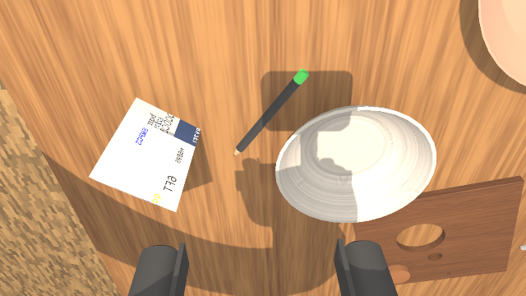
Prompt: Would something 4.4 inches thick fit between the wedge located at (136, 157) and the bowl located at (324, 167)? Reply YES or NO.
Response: NO

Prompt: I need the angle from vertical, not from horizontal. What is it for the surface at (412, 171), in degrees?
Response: 34°

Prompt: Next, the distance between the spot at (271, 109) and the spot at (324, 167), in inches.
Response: 3.4 inches

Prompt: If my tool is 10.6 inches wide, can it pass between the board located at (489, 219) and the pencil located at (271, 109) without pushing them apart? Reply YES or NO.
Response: NO

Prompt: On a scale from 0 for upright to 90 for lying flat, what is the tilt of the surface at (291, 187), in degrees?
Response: 30°

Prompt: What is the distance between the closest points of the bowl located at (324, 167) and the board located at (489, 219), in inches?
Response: 1.2 inches

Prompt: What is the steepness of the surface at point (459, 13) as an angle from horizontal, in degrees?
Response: 0°

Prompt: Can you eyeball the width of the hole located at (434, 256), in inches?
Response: 0.6 inches

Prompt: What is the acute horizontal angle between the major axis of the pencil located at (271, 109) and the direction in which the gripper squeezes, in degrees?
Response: 55°

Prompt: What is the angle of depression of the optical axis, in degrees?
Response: 50°

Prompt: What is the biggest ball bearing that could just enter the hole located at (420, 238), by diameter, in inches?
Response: 2.1 inches

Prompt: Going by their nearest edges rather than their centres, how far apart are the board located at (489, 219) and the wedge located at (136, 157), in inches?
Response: 7.0 inches

